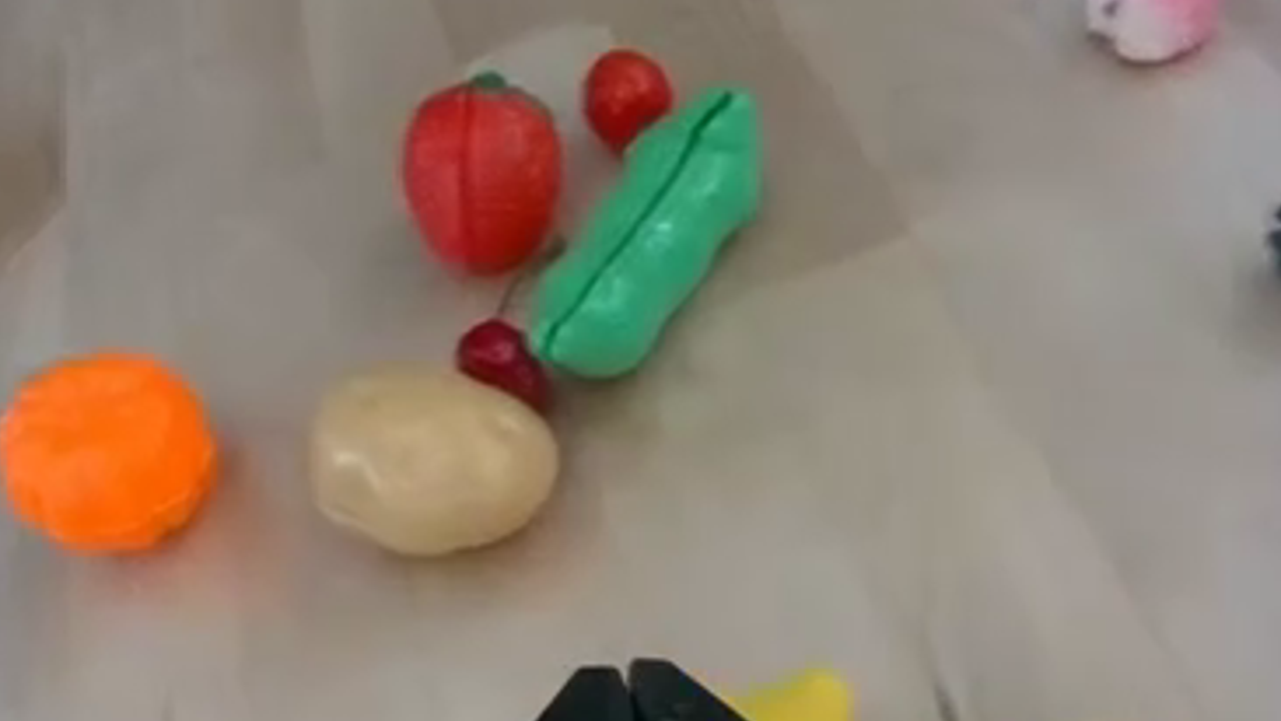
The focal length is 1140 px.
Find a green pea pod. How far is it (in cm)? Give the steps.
Location: (677, 204)
Edges: (605, 198), (706, 268)
Size in the image = sqrt((706 - 605)^2 + (268 - 198)^2) = 123 px
Actual size ≈ 2.9 cm
Distance = focal length * actual size / size in the image = 1140 * 2.9 / 123 = 26.9 cm
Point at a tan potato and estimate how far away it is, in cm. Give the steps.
Location: (428, 446)
Edges: (319, 408), (529, 513)
Size in the image = sqrt((529 - 319)^2 + (513 - 408)^2) = 235 px
Actual size ≈ 5.3 cm
Distance = focal length * actual size / size in the image = 1140 * 5.3 / 235 = 25.7 cm
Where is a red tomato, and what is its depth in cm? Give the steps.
Location: (624, 92)
Edges: (592, 125), (654, 63)
Size in the image = sqrt((654 - 592)^2 + (125 - 63)^2) = 88 px
Actual size ≈ 2.3 cm
Distance = focal length * actual size / size in the image = 1140 * 2.3 / 88 = 29.8 cm
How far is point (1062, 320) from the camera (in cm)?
25.3
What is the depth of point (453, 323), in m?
0.304
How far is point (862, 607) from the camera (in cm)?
23.4
